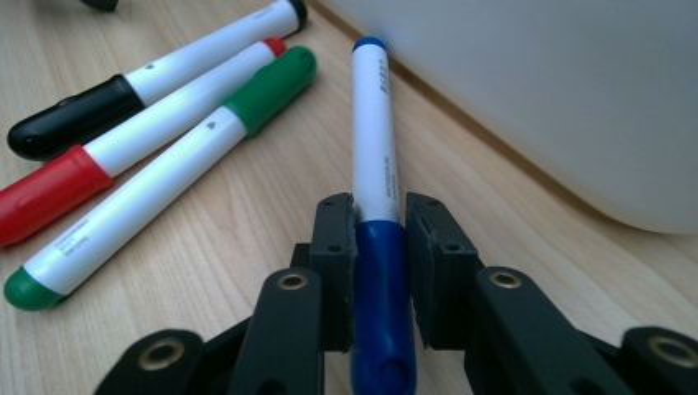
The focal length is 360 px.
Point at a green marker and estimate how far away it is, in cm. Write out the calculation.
Position in the image: (68, 259)
Opposite edges: (150, 165), (177, 197)
Apparent size = √((177 - 150)² + (197 - 165)²) = 42 px
Actual size ≈ 1.4 cm
Depth = focal length × actual size / apparent size = 360 × 1.4 / 42 = 12.0 cm
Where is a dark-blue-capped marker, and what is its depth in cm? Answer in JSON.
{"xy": [384, 366], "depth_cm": 7.6}
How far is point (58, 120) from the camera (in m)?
0.135
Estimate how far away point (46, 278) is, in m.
0.107
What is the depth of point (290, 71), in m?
0.149
